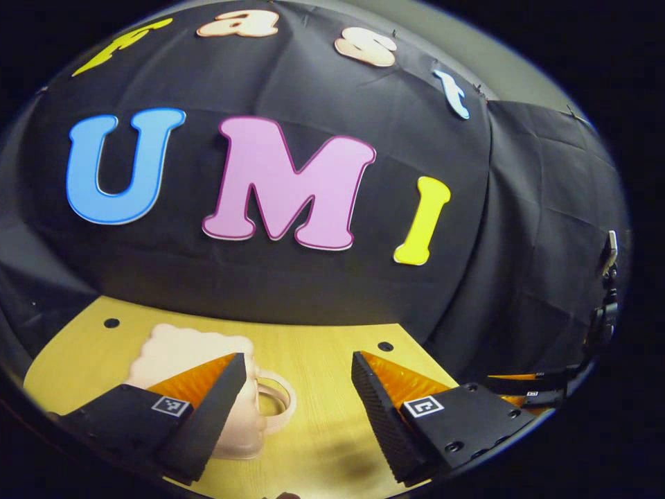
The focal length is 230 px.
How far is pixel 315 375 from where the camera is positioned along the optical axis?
0.443 metres

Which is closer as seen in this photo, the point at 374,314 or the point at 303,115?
the point at 303,115

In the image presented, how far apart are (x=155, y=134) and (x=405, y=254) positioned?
716 mm

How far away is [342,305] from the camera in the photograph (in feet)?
2.102

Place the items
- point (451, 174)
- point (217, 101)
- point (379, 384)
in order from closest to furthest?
point (379, 384), point (217, 101), point (451, 174)

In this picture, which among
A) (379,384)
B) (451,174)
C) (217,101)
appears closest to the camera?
(379,384)

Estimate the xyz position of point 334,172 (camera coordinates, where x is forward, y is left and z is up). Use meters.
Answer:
(0.455, -0.009, 0.188)

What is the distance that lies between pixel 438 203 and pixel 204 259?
653mm

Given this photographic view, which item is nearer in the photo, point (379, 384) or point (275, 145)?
point (379, 384)

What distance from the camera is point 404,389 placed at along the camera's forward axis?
95 millimetres

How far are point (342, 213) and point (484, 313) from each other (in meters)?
0.667

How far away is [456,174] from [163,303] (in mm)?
970

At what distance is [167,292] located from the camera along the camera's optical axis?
1.535ft

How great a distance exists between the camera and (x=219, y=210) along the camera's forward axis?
1.348 ft

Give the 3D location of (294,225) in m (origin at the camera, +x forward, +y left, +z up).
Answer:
(0.481, 0.084, 0.060)

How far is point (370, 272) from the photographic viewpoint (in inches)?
24.06

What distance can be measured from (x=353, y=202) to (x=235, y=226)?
0.886 feet

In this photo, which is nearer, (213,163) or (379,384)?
(379,384)

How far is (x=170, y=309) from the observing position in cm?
49.0

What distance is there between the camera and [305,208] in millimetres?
470

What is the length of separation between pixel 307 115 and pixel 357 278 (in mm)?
482

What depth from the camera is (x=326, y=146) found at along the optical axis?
1.395 ft

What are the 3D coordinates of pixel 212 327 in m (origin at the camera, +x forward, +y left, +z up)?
(0.515, 0.327, -0.249)
